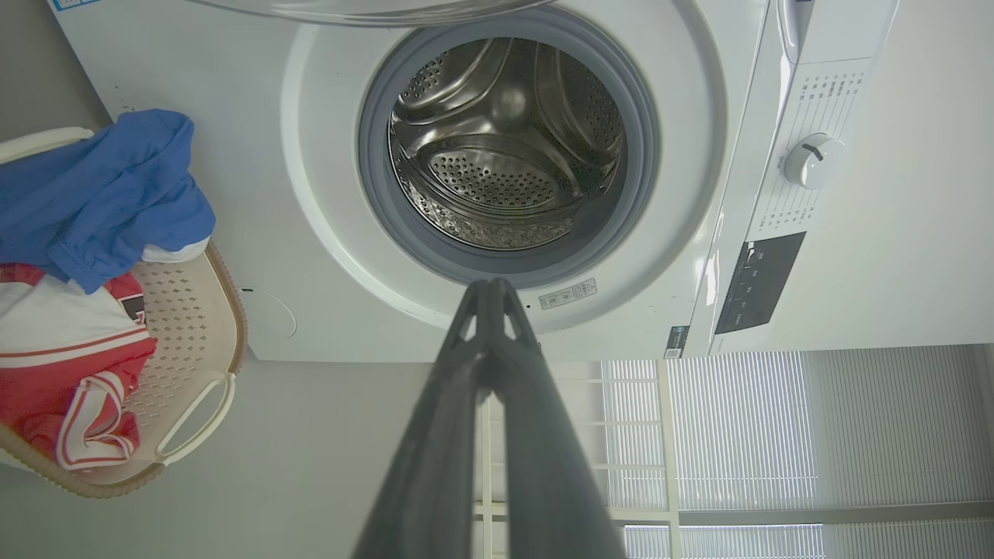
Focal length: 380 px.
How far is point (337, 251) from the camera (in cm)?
51.8
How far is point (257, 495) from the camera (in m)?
0.688
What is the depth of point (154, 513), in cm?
49.3
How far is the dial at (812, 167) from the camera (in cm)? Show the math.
Actual span ≈ 5.8 cm
Opposite edges: (804, 186), (826, 134)
Span in the image = √((826 - 804)² + (186 - 134)²) = 56 px
Depth = focal length · actual span / span in the image = 380 · 5.8 / 56 = 39.4 cm
